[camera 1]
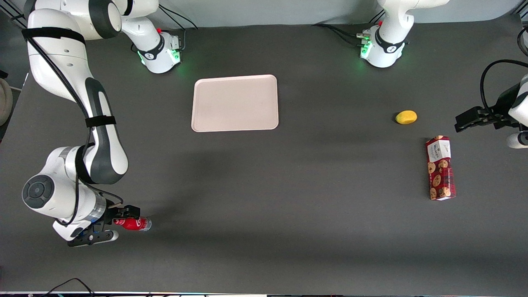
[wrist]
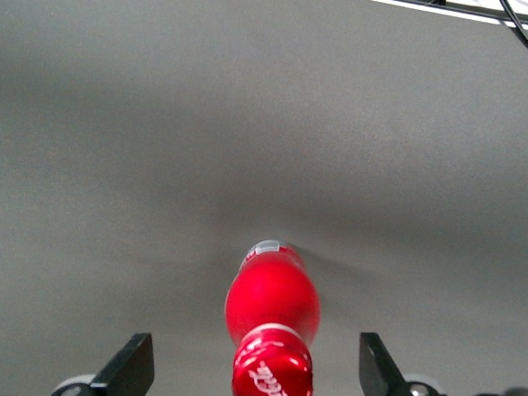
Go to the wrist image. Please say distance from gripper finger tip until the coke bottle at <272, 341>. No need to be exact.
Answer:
3 cm
